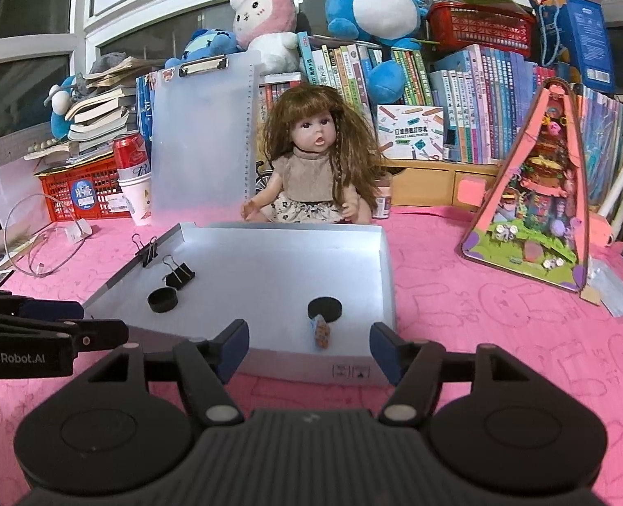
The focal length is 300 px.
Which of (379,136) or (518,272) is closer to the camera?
(518,272)

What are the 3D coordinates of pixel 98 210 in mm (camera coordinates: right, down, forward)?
(-509, -101, 598)

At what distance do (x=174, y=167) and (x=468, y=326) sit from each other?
1.721 feet

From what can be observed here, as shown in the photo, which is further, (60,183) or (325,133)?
(60,183)

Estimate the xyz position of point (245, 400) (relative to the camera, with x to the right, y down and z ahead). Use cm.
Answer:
(-4.9, 11.0, 20.4)

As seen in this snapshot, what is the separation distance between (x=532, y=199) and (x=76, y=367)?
0.534 metres

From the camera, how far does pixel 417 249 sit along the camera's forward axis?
15.84 inches

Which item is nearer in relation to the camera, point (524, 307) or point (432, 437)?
point (432, 437)

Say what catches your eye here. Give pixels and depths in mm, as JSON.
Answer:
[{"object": "flat black disc", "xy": [324, 309], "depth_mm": 288}, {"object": "doll", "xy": [316, 164], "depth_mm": 448}, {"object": "small patterned clip", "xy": [321, 333], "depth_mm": 252}]

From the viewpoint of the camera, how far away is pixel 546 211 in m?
0.288

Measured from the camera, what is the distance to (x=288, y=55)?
501mm

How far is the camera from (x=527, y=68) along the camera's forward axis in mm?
391

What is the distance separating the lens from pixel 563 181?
261 mm

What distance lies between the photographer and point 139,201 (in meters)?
0.514

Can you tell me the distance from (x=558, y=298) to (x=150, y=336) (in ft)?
1.432

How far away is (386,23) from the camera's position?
438mm

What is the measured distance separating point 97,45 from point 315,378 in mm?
1094

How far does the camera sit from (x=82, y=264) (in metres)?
0.400
